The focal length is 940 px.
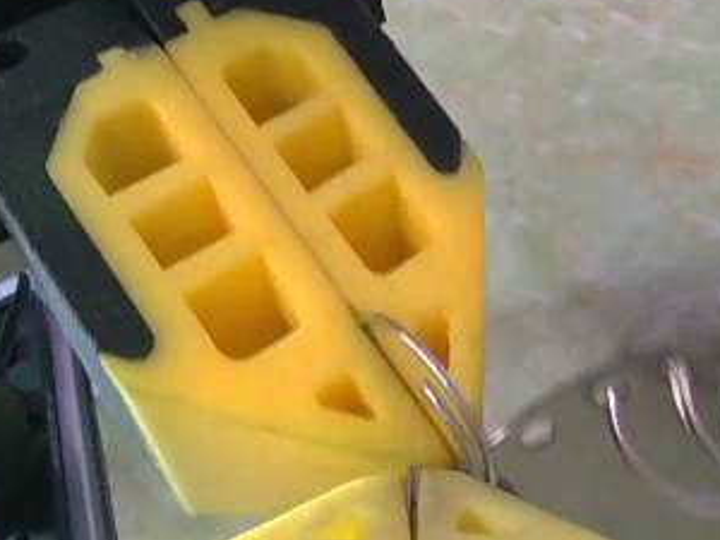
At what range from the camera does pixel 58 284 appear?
0.336 ft

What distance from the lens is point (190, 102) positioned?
4.43 inches

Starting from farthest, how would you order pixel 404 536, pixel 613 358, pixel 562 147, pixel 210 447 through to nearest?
1. pixel 562 147
2. pixel 613 358
3. pixel 210 447
4. pixel 404 536

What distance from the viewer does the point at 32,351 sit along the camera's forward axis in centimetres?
45.6

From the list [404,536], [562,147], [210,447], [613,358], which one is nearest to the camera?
[404,536]

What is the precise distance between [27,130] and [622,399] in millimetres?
278

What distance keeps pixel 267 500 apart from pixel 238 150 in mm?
40

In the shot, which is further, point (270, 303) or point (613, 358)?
point (613, 358)

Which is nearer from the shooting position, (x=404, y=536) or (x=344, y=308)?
(x=404, y=536)

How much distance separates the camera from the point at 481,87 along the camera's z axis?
1.600 ft

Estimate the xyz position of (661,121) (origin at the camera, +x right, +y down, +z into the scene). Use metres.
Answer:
(0.141, -0.069, 0.427)

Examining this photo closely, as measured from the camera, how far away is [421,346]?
104 mm

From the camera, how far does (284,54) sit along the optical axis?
4.63 inches

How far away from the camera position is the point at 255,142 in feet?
0.365

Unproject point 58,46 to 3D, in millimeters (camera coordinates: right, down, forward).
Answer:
(-38, -29, 118)

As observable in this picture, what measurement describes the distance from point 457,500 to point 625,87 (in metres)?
0.398

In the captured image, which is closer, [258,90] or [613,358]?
[258,90]

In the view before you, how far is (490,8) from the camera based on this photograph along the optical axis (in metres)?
0.531

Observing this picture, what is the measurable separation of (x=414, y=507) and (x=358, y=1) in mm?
67

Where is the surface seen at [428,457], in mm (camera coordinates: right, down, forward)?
(7, 20, 103)

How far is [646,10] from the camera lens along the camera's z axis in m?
0.482

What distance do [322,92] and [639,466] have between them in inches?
9.86

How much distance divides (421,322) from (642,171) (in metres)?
0.330
